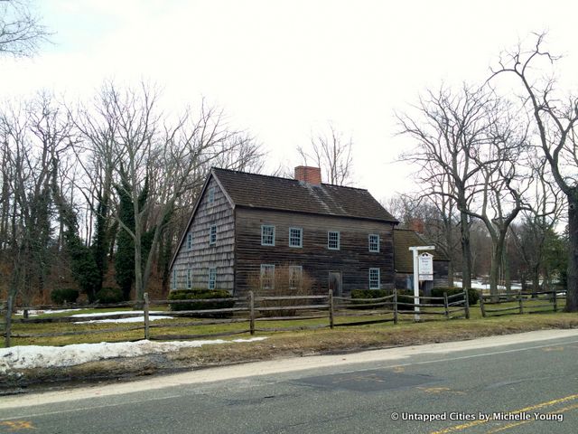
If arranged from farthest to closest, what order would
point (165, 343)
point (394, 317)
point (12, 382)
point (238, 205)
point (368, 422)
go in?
1. point (238, 205)
2. point (394, 317)
3. point (165, 343)
4. point (12, 382)
5. point (368, 422)

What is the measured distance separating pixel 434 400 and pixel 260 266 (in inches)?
830

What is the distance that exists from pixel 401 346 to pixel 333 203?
18.5 metres

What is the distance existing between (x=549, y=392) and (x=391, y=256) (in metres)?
26.0

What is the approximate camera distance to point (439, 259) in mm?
39062

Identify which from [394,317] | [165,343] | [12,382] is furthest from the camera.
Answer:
[394,317]

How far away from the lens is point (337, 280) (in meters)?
30.4

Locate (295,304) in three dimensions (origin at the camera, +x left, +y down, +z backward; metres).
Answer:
(-0.30, 3.85, -21.53)

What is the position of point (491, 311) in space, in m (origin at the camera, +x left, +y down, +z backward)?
(-9.46, 4.40, -22.72)

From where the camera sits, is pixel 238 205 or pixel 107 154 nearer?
pixel 238 205

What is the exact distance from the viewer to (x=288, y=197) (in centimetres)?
3016

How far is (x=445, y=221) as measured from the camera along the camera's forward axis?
4475cm

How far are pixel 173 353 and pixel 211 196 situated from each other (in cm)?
2016

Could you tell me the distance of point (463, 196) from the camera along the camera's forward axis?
118ft

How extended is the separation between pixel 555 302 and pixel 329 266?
12.6 meters

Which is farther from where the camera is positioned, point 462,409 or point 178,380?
point 178,380

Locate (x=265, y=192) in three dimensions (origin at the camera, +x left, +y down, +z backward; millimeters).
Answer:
(1457, -1512, -29641)

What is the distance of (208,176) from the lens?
31.0m

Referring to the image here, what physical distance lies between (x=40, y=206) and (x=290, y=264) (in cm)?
1389

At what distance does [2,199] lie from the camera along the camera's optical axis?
62.3ft

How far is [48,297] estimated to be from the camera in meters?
39.2

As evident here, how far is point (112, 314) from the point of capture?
13766mm

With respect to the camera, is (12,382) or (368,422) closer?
(368,422)
